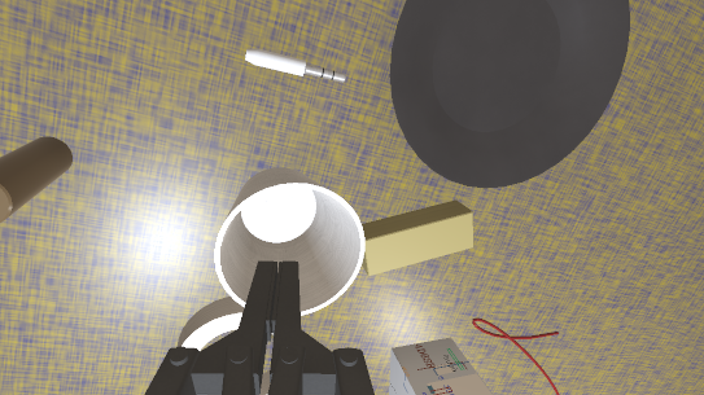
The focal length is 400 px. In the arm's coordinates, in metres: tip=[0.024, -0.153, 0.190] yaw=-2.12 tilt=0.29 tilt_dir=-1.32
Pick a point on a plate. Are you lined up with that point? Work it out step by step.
Plate: pixel (510, 47)
Where the gripper would land: (253, 151)
Offset right in the picture ≈ 0.192 m
Offset up in the picture ≈ 0.074 m
Picture right, in the arm's axes = (cos(yaw), sin(yaw)) = (cos(-2.12), sin(-2.12)) = (-0.522, -0.853)
Picture up, in the arm's axes = (-sin(yaw), cos(yaw)) = (0.853, -0.522)
Move = offset right · picture right + offset up · picture up = 0.192 · (-0.522, -0.853) + 0.074 · (0.853, -0.522) = (-0.037, -0.202) m
Goal = tip + move = (0.024, -0.153) + (-0.037, -0.202) = (-0.013, -0.355) m
Length of the move = √((-0.037)² + (-0.202)²) = 0.205 m
Lined up (within 0.02 m)? 0.205 ≥ 0.02, so no
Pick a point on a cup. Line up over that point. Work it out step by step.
Cup: pixel (291, 237)
Where the gripper would land: (253, 151)
Offset right in the picture ≈ 0.026 m
Offset up in the picture ≈ -0.070 m
Picture right, in the arm's axes = (cos(yaw), sin(yaw)) = (cos(-2.12), sin(-2.12)) = (-0.522, -0.853)
Picture up, in the arm's axes = (-sin(yaw), cos(yaw)) = (0.853, -0.522)
Move = offset right · picture right + offset up · picture up = 0.026 · (-0.522, -0.853) + (-0.070) · (0.853, -0.522) = (-0.073, 0.014) m
Goal = tip + move = (0.024, -0.153) + (-0.073, 0.014) = (-0.049, -0.139) m
Length of the move = √((-0.073)² + 0.014²) = 0.074 m
Already lined up (within 0.02 m)? 0.074 ≥ 0.02, so no
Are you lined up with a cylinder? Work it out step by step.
Cylinder: pixel (8, 181)
Where the gripper would land: (253, 151)
Offset right in the picture ≈ -0.120 m
Offset up in the picture ≈ 0.009 m, after correcting for the viewing angle (in raw pixels, the point is below the landing spot)
Picture right, in the arm's axes = (cos(yaw), sin(yaw)) = (cos(-2.12), sin(-2.12)) = (-0.522, -0.853)
Picture up, in the arm's axes = (-sin(yaw), cos(yaw)) = (0.853, -0.522)
Move = offset right · picture right + offset up · picture up = -0.120 · (-0.522, -0.853) + 0.009 · (0.853, -0.522) = (0.070, 0.098) m
Goal = tip + move = (0.024, -0.153) + (0.070, 0.098) = (0.094, -0.055) m
Length of the move = √(0.070² + 0.098²) = 0.120 m
Lined up (within 0.02 m)? 0.120 ≥ 0.02, so no
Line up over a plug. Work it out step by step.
Plug: pixel (291, 65)
Where the gripper would land: (253, 151)
Offset right in the picture ≈ 0.027 m
Offset up in the picture ≈ 0.060 m
Picture right, in the arm's axes = (cos(yaw), sin(yaw)) = (cos(-2.12), sin(-2.12)) = (-0.522, -0.853)
Picture up, in the arm's axes = (-sin(yaw), cos(yaw)) = (0.853, -0.522)
Move = offset right · picture right + offset up · picture up = 0.027 · (-0.522, -0.853) + 0.060 · (0.853, -0.522) = (0.037, -0.054) m
Goal = tip + move = (0.024, -0.153) + (0.037, -0.054) = (0.061, -0.207) m
Length of the move = √(0.037² + (-0.054)²) = 0.065 m
Already lined up (within 0.02 m)? 0.065 ≥ 0.02, so no
